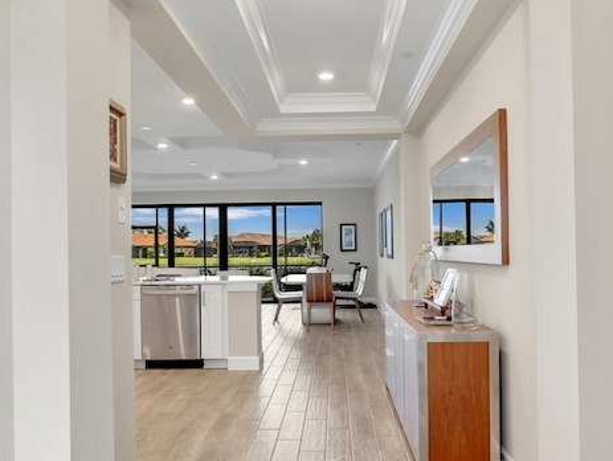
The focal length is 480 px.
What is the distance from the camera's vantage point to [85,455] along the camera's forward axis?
5.32 feet

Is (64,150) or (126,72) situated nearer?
(64,150)

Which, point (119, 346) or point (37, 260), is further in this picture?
point (119, 346)

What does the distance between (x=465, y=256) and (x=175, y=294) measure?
3194 millimetres

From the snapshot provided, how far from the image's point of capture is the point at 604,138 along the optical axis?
151cm

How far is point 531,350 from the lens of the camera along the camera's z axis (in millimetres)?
2188

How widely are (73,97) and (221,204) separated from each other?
10.1 meters

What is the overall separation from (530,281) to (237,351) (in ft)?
11.7

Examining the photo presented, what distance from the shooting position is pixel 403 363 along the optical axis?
3.02m

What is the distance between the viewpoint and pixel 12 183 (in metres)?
1.58

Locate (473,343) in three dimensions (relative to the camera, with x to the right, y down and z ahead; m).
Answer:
(0.89, 0.61, 2.52)

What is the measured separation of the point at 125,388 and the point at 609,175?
219 centimetres

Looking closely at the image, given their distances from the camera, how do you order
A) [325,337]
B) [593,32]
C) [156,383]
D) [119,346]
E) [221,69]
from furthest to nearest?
[325,337], [156,383], [221,69], [119,346], [593,32]

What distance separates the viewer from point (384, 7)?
10.0ft

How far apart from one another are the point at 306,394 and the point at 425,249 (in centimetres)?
161

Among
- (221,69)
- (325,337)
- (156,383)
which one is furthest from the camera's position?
(325,337)

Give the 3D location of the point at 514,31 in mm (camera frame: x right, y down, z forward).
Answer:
(1045, -998, 2422)

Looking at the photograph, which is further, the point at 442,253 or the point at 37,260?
the point at 442,253

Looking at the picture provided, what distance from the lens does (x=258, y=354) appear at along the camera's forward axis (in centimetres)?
513

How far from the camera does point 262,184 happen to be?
440 inches

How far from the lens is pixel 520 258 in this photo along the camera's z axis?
234 centimetres

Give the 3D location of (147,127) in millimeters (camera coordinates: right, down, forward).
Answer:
(-1933, -1244, 6000)

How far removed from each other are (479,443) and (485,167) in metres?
1.54
